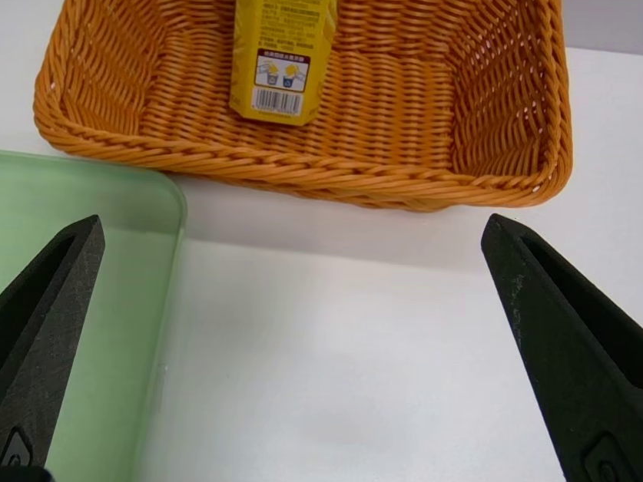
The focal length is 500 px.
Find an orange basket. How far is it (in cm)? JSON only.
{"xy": [437, 133], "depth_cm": 35.7}
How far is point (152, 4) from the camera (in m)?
0.370
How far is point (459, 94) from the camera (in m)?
0.362
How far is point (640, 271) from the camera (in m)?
0.336
